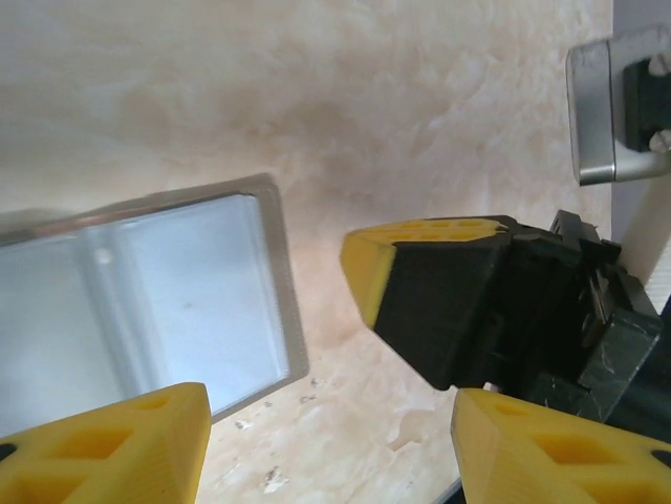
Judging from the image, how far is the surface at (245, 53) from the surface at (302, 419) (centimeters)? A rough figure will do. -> 19 cm
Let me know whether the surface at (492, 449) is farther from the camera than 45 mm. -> yes
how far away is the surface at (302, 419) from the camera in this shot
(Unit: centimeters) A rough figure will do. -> 23 cm
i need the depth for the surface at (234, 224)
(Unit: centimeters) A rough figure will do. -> 19 cm
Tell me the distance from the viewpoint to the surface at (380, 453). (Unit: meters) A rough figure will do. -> 0.27 m
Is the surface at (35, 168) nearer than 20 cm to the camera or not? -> yes
